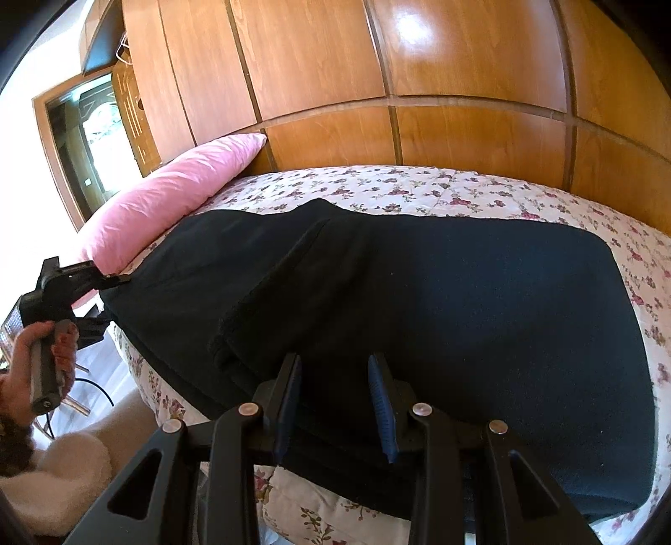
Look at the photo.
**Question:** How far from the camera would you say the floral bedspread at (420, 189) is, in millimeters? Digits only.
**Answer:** 343

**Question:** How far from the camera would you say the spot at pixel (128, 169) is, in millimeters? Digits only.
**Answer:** 1593

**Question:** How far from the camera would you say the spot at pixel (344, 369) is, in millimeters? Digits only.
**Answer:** 131

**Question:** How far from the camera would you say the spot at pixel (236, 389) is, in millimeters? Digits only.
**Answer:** 136

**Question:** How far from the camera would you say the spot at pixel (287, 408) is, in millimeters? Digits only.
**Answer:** 82

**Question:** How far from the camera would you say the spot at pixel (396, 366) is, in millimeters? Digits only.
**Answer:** 130

